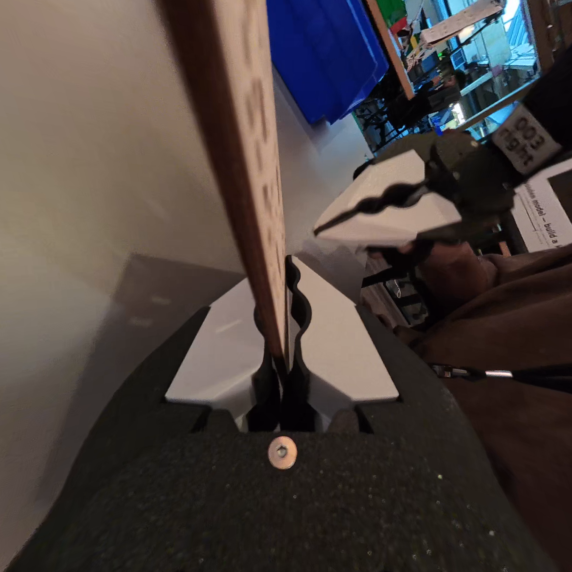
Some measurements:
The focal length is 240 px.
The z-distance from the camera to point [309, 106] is 13.2 in.
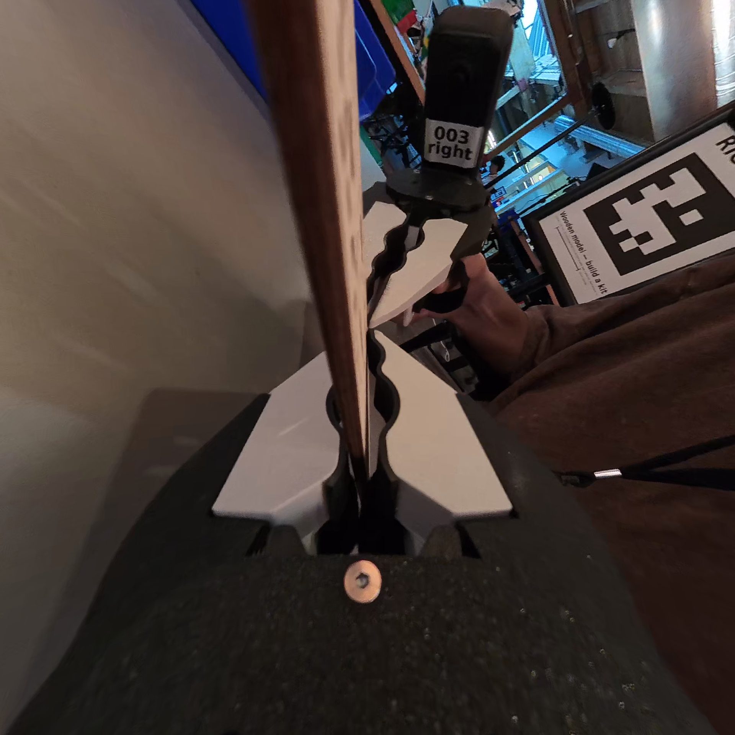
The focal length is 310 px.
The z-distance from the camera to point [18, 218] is 4.4 in.
